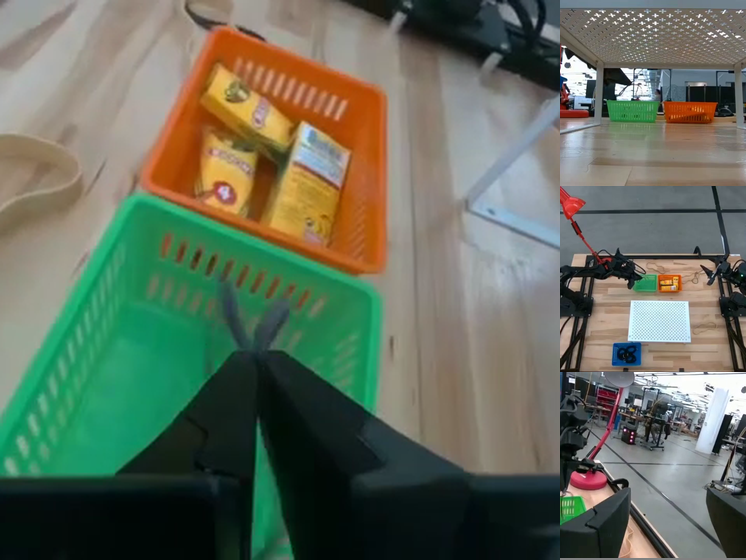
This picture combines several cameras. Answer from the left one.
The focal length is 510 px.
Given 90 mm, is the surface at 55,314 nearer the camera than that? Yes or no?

no

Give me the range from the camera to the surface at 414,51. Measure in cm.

50.9 cm

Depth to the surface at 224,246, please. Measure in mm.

209 mm

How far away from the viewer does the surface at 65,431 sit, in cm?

18.4 cm

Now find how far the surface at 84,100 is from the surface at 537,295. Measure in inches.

12.6 in

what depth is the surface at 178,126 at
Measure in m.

0.243 m

